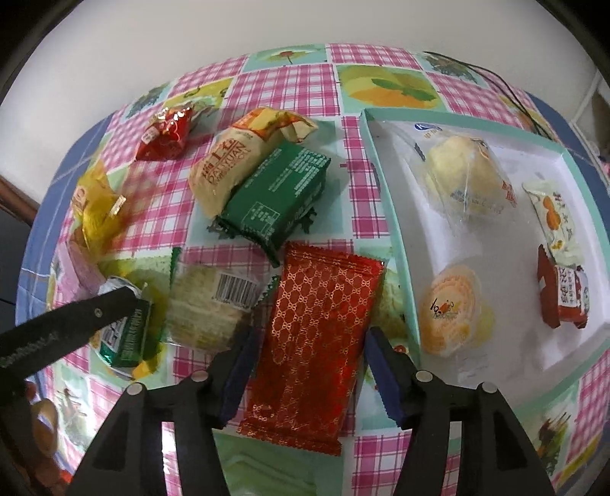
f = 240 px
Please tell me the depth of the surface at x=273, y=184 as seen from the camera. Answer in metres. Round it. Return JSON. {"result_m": 0.14}
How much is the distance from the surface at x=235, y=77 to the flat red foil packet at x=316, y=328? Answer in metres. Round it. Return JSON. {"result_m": 0.32}
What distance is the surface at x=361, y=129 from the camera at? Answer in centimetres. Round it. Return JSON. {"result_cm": 16}
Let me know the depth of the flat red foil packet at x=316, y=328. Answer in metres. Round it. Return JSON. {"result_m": 0.12}
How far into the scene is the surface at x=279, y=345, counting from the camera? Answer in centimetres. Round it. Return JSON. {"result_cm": 12}
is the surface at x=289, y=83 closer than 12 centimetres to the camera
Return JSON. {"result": false}
